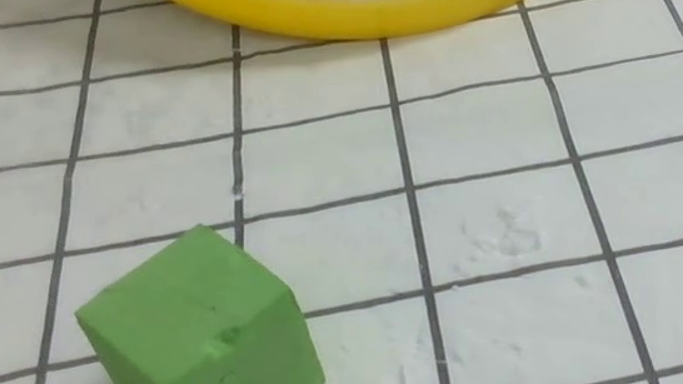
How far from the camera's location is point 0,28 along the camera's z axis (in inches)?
15.95

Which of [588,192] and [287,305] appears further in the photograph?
[588,192]

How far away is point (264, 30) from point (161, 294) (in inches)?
5.71

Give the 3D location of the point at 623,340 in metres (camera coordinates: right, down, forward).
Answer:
(0.065, 0.035, 0.258)

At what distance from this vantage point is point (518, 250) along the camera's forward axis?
285mm

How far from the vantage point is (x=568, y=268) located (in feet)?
0.91

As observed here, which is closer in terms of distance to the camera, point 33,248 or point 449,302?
point 449,302

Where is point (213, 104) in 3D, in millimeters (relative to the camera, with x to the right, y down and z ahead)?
(-38, -27, 353)

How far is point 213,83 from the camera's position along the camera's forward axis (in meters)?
0.36

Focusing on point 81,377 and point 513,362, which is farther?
point 81,377

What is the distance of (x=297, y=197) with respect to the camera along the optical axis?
0.32 meters

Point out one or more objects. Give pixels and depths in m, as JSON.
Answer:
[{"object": "green cube", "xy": [203, 344], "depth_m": 0.233}]

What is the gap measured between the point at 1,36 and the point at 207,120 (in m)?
0.09

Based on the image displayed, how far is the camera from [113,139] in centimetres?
34.8

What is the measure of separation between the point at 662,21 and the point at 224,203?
0.480ft

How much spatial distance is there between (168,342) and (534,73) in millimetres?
153

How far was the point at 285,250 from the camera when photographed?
30.0cm

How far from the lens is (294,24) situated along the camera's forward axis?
36.0 cm
